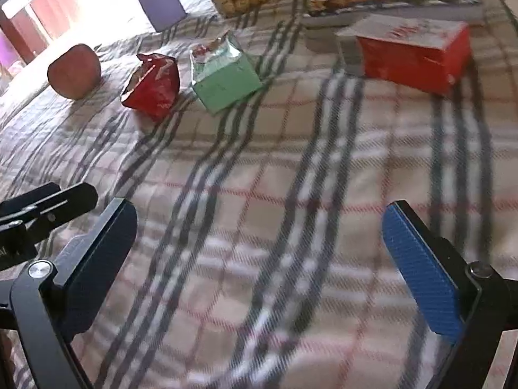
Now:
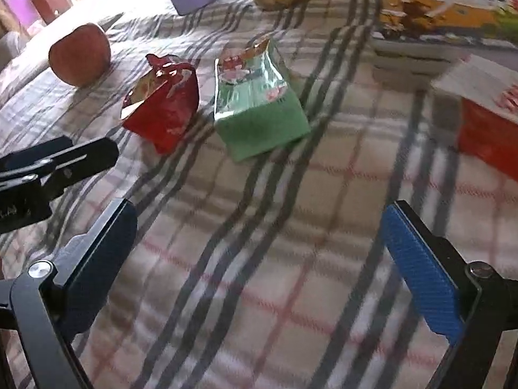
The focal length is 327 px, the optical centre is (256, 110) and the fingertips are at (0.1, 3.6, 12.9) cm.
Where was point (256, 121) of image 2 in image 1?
[222, 80]
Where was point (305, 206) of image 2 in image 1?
[260, 132]
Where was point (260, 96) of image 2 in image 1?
[223, 64]
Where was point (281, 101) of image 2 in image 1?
[238, 63]
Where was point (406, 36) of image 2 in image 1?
[326, 12]
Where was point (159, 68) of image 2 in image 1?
[148, 58]
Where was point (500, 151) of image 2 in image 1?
[392, 68]
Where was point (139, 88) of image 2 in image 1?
[133, 78]
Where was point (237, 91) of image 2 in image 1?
[207, 66]
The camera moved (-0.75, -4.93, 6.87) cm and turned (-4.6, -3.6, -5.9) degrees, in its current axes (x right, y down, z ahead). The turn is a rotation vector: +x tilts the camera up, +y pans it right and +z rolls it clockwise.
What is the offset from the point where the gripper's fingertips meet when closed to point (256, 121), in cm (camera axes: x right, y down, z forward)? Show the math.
Match in image 1: (222, 80)
Lens distortion: small
Without the rotation = (222, 80) rotated by (4.6, 3.6, 5.9) degrees = (247, 51)
Shift in y = 51 - 121 = -70 px
Pixels from centre = 51 - 110 = -59 px
Depth = (focal length × move down - pixels from centre × move ahead) / shift = (327 × (-4.93) - (-59) × 6.87) / (-70) = (-1612.11 - (-405.33)) / (-70) = -1206.78 / (-70) = 17.2 cm
Right of the camera = (x - centre x) × depth / focal length = (256 - 256) × 17.2 / 327 = 0.0 cm
Down from the camera = (y - centre y) × depth / focal length = (121 - 110) × 17.2 / 327 = 0.6 cm
Offset = (right, down, depth) - fingertips = (0.0, 0.6, 17.2) - (0.1, 3.6, 12.9) = (-0.1, -3.0, 4.3) cm
If I closed now, would that point be between the fingertips? no
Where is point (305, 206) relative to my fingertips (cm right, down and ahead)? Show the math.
Match in image 1: (260, 132)
Lens distortion: small
Without the rotation = (260, 132) rotated by (4.6, 3.6, 5.9) degrees = (280, 107)
Shift in y = 107 - 206 = -99 px
Pixels from centre = 107 - 110 = -3 px
Depth = (focal length × move down - pixels from centre × move ahead) / shift = (327 × (-4.93) - (-3) × 6.87) / (-99) = (-1612.11 - (-20.61)) / (-99) = -1591.5 / (-99) = 16.1 cm
Right of the camera ≈ 2.5 cm
Down from the camera ≈ 4.9 cm
Offset = (right, down, depth) - fingertips = (2.5, 4.9, 16.1) - (0.1, 3.6, 12.9) = (2.4, 1.3, 3.2) cm
If I closed now, would that point be between the fingertips? no
